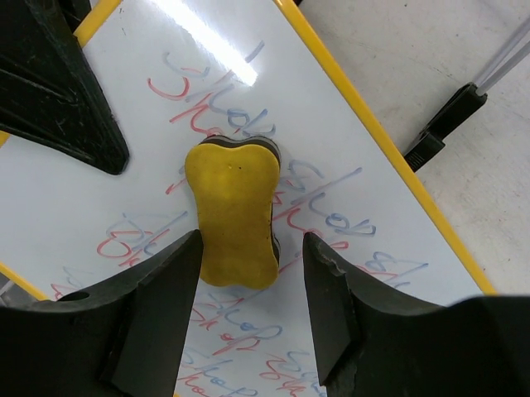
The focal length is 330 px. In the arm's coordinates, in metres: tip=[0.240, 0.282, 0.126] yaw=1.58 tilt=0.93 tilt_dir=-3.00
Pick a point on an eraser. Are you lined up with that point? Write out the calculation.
Eraser: pixel (236, 215)
Spot straight below the gripper: (251, 239)
Error right in the image ≈ -0.005 m
Error up in the image ≈ 0.011 m
Image right, in the arm's axes = (cos(yaw), sin(yaw)) = (cos(1.58), sin(1.58)) = (-0.009, 1.000)
Image up, in the arm's axes = (-sin(yaw), cos(yaw)) = (-1.000, -0.009)
Move = error right × image right + error up × image up = -0.005 × (-0.009, 1.000) + 0.011 × (-1.000, -0.009) = (-0.011, -0.005) m
Goal = tip + move = (0.240, 0.282) + (-0.011, -0.005) = (0.229, 0.277) m
Length of the move = √((-0.011)² + (-0.005)²) = 0.012 m
Lined up (within 0.02 m)? 0.012 < 0.02, so yes
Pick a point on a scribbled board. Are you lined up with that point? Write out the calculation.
Scribbled board: pixel (356, 158)
Spot straight below the gripper: (251, 239)
Error right in the image ≈ 0.047 m
Error up in the image ≈ 0.038 m
Image right, in the arm's axes = (cos(yaw), sin(yaw)) = (cos(1.58), sin(1.58)) = (-0.009, 1.000)
Image up, in the arm's axes = (-sin(yaw), cos(yaw)) = (-1.000, -0.009)
Move = error right × image right + error up × image up = 0.047 × (-0.009, 1.000) + 0.038 × (-1.000, -0.009) = (-0.038, 0.047) m
Goal = tip + move = (0.240, 0.282) + (-0.038, 0.047) = (0.202, 0.329) m
Length of the move = √((-0.038)² + 0.047²) = 0.060 m
Lined up (within 0.02 m)? 0.060 ≥ 0.02, so no
